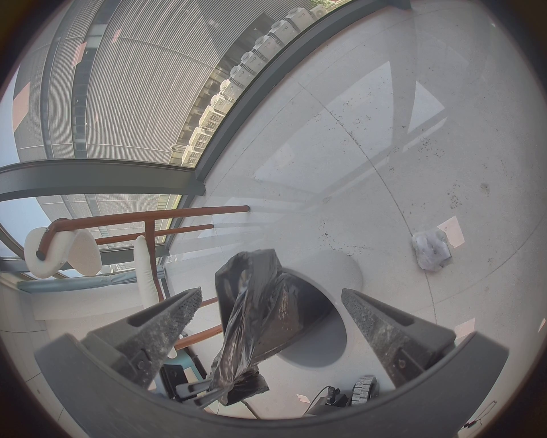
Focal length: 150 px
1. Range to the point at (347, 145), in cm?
36.8 cm
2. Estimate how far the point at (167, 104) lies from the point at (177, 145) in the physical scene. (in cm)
22.1 cm
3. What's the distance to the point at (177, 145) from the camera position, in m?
0.650 m
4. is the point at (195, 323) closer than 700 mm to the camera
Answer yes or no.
No
